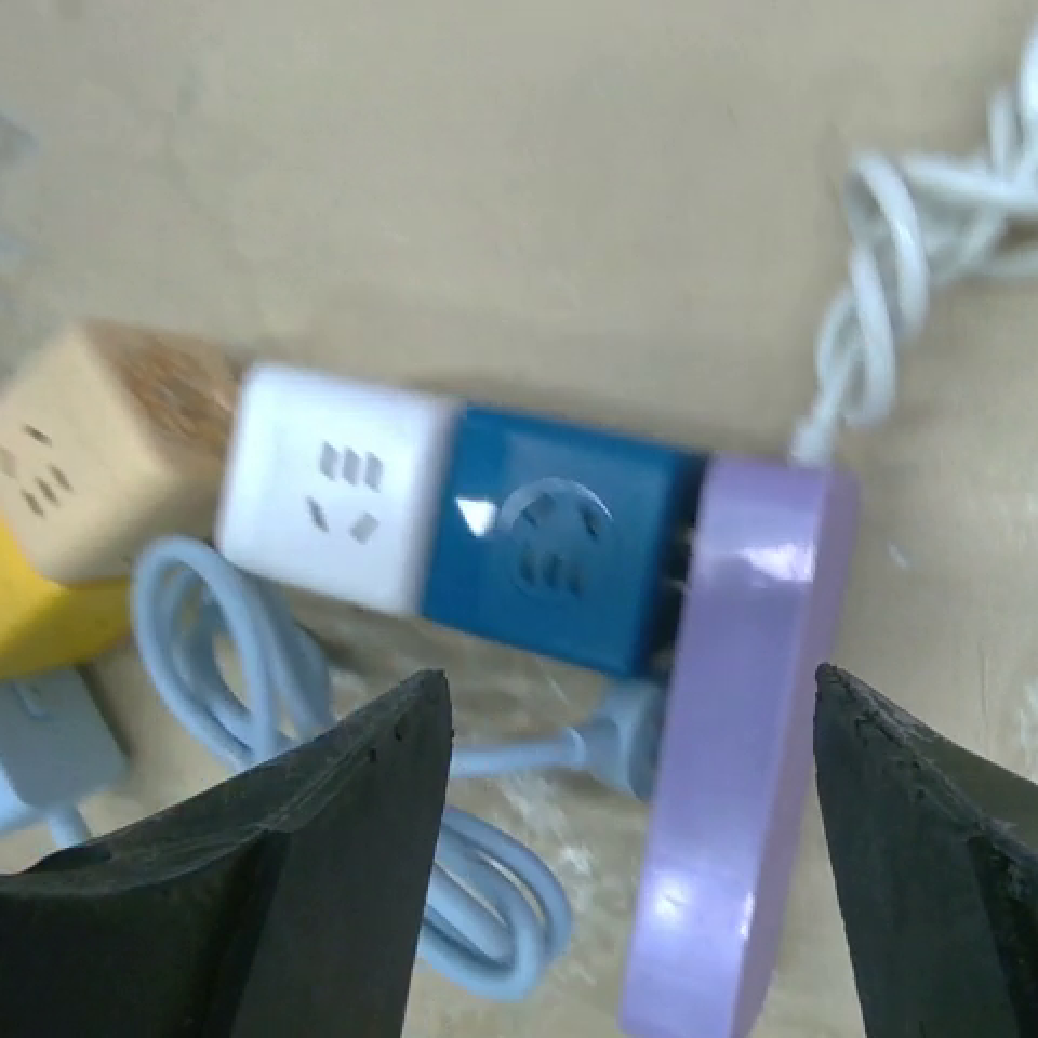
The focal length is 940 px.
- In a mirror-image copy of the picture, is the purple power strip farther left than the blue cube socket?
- Yes.
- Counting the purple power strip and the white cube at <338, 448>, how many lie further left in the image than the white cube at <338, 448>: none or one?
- None.
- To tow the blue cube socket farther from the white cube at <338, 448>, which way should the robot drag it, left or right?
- Right.
